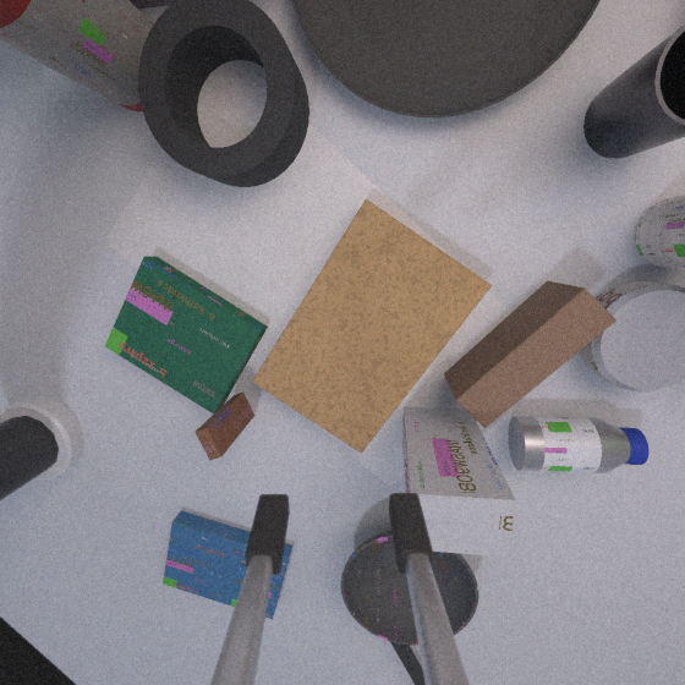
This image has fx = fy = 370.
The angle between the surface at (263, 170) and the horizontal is 90 degrees.
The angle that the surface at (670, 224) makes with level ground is 90 degrees.
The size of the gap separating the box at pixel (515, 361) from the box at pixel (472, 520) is 1.2 cm.
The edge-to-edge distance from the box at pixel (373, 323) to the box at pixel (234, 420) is 2.7 cm.
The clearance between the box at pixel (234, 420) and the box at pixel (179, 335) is 0.4 cm.
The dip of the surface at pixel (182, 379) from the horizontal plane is 0 degrees.
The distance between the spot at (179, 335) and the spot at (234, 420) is 9.3 cm.
